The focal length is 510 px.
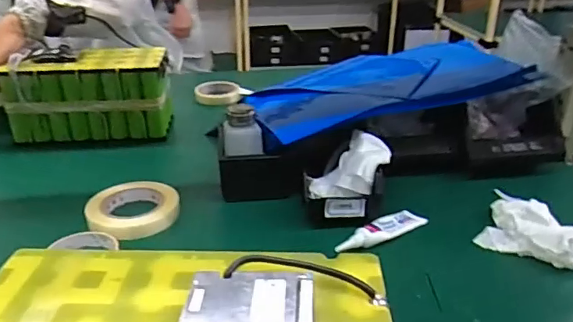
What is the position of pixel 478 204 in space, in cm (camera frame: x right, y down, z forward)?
(26.0, 5.9, 68.7)

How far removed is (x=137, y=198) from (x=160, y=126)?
212mm

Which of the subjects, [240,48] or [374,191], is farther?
[240,48]

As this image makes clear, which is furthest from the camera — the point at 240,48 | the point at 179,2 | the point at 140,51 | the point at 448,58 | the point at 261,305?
the point at 240,48

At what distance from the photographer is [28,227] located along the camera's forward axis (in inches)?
29.97

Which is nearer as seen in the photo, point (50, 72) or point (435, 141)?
point (435, 141)

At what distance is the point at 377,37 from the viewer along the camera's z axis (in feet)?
8.951

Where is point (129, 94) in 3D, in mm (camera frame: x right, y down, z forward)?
(-270, -114, 871)

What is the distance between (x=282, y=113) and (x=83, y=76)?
34.9 cm

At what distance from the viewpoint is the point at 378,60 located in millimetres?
877

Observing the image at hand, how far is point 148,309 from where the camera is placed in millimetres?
329

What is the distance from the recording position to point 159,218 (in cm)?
67.4

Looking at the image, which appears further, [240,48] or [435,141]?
[240,48]

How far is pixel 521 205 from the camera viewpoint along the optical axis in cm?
60.8

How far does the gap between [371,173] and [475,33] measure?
1.448 m

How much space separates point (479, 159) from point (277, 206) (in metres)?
0.299

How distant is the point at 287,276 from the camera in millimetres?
338

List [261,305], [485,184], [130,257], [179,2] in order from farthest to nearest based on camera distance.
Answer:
[179,2] → [485,184] → [130,257] → [261,305]

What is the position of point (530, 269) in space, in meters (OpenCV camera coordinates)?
(0.277, 0.123, 0.574)

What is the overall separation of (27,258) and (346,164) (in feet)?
1.398

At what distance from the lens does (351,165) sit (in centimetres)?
67.5

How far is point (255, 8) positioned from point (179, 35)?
121.9 centimetres

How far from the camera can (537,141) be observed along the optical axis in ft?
2.408
